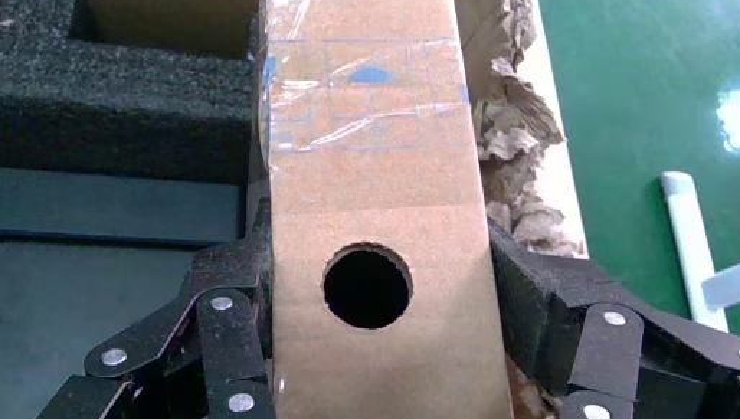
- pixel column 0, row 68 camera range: 12.3 inches.
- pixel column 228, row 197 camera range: 15.8 inches.
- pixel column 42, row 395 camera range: 13.7 inches.
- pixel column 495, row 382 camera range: 5.4 inches.
